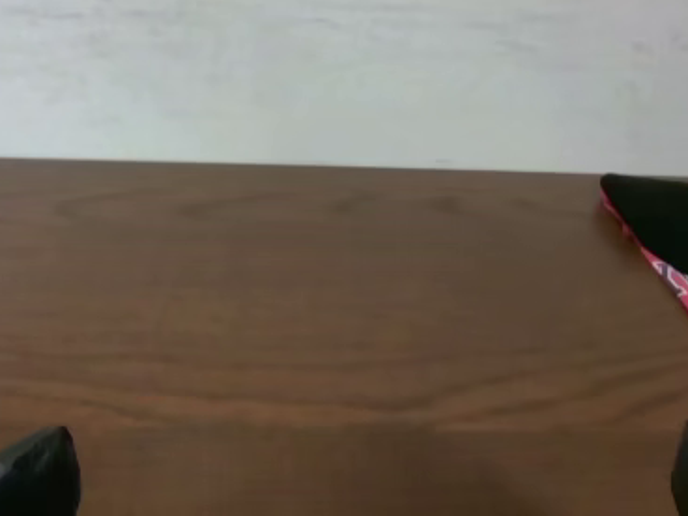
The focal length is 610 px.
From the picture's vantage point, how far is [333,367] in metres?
0.363

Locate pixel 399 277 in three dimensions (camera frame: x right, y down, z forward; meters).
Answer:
(0.041, 0.014, 0.447)

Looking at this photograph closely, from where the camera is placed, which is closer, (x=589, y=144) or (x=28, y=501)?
(x=28, y=501)

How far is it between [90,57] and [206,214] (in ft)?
0.616

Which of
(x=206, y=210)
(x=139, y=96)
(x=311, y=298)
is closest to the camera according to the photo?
(x=311, y=298)

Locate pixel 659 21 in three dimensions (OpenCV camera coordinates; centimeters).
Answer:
(28.3, -21.2, 52.7)

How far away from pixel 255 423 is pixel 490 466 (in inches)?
4.87

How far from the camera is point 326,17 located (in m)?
0.534

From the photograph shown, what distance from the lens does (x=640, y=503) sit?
28.2 centimetres

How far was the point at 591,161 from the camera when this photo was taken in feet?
1.966

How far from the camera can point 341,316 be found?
40.6cm

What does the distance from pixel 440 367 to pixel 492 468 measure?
77 millimetres

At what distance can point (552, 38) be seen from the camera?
0.538 meters

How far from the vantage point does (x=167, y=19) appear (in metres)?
0.539

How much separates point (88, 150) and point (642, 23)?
0.535 meters

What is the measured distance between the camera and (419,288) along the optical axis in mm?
433

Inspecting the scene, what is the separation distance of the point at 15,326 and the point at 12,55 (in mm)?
298

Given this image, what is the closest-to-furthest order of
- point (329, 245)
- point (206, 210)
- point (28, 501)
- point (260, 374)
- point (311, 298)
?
point (28, 501) < point (260, 374) < point (311, 298) < point (329, 245) < point (206, 210)

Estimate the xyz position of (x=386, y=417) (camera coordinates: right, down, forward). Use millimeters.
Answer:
(23, 87, 329)

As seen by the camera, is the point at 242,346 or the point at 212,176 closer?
the point at 242,346

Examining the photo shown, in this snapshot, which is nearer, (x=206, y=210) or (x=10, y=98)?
(x=206, y=210)

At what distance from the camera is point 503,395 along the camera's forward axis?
13.52 inches

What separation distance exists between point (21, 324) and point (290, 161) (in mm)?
297
